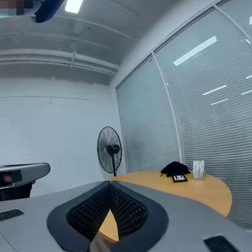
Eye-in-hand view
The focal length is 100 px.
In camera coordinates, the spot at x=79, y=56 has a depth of 154cm.
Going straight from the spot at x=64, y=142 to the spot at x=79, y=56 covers 166cm.
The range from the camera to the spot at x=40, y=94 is 146cm.
